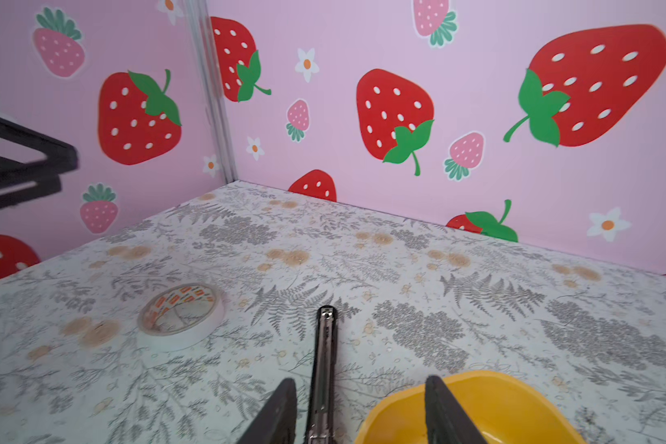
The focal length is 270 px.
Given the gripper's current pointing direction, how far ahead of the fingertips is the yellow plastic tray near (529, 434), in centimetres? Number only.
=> 7.0
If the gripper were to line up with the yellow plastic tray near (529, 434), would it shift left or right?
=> right
